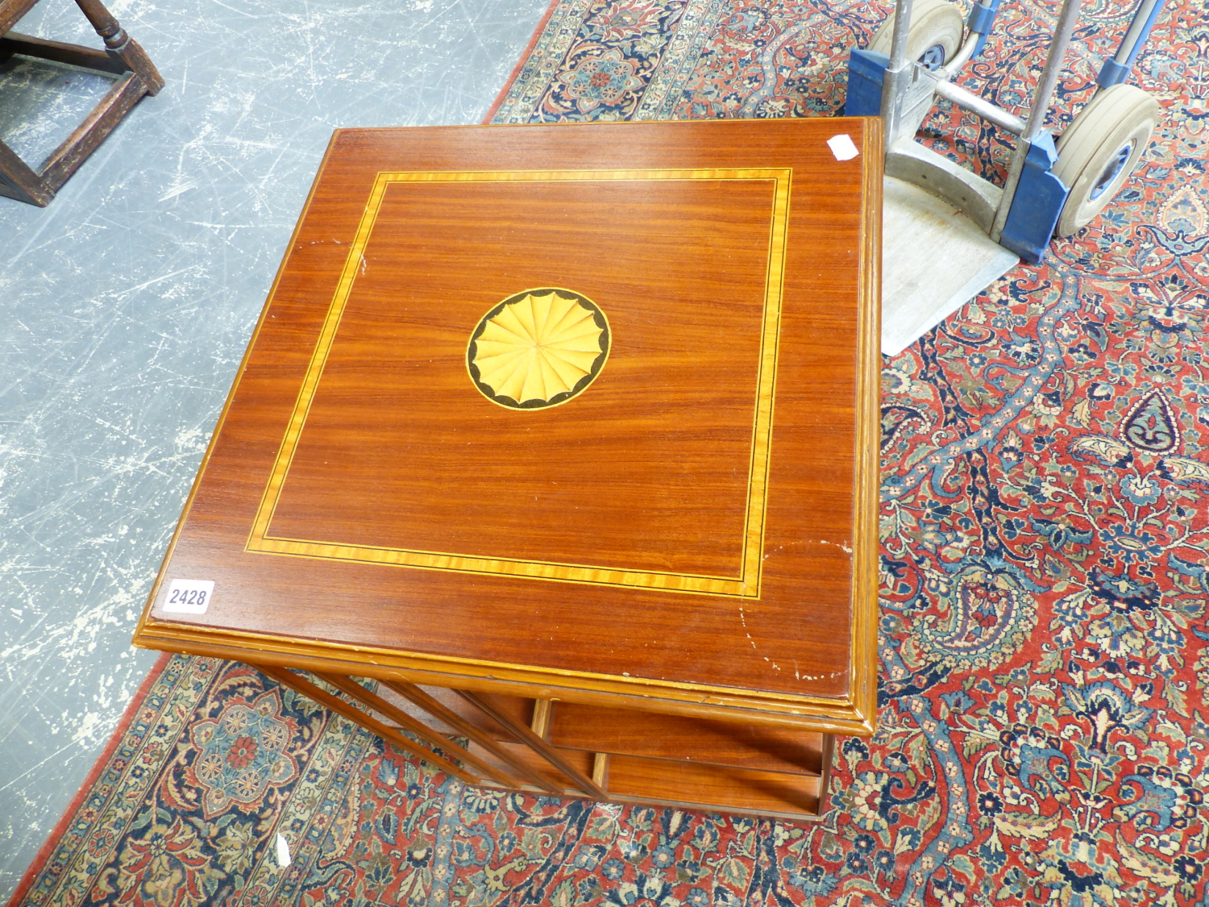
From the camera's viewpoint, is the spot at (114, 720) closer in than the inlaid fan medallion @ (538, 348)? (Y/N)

N

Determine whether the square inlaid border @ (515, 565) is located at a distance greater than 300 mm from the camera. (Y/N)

Y

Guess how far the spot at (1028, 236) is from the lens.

roughly 106.7 cm

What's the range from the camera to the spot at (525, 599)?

roughly 65.8 cm

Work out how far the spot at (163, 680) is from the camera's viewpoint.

roughly 98.3 cm

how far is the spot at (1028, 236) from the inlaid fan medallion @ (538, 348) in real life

roughly 56.8 cm

